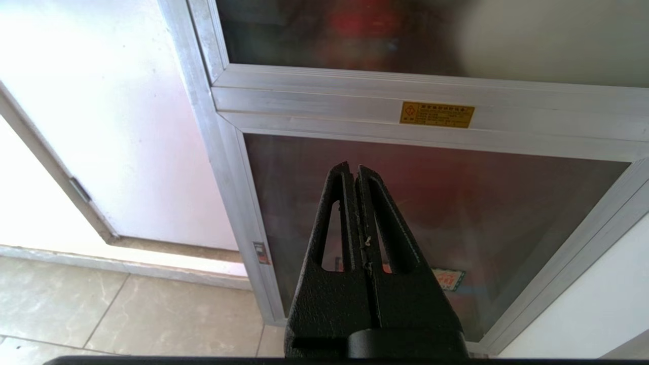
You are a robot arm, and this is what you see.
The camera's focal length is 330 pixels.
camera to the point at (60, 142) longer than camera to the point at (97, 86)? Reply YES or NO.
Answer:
YES
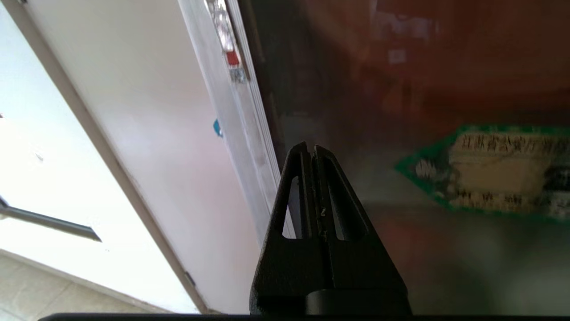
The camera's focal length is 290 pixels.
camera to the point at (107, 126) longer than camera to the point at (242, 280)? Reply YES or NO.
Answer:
NO
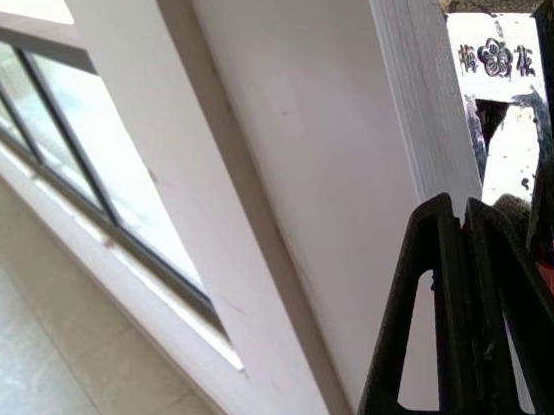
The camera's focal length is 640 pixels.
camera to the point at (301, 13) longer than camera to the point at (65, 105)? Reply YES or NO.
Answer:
NO
